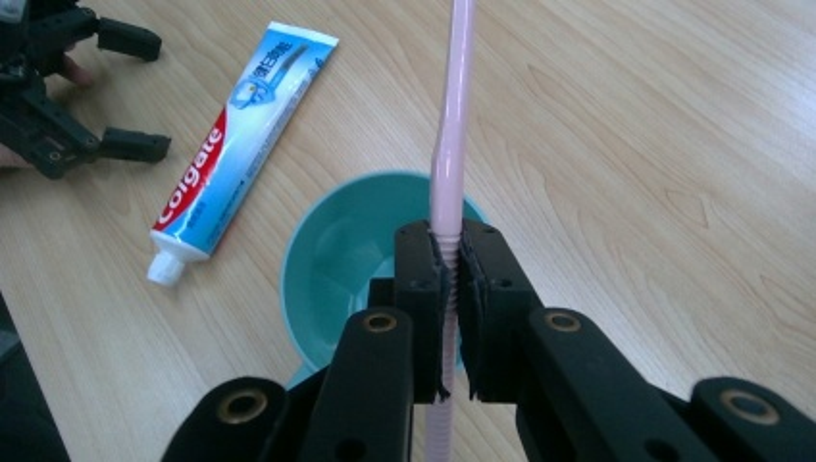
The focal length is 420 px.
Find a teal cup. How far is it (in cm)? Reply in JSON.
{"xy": [341, 243], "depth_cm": 20.3}
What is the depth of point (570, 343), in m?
0.065
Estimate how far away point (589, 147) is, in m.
0.275
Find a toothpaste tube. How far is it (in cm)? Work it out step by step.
Pixel: (293, 51)
Edges: (156, 281), (305, 31)
Span in the image = √((305 - 156)² + (281 - 31)²) = 291 px
True span ≈ 20.8 cm
Distance from the camera = focal length × true span / span in the image = 420 × 20.8 / 291 = 30.0 cm
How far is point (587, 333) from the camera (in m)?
0.067
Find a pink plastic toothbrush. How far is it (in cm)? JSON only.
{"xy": [449, 156], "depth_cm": 9.3}
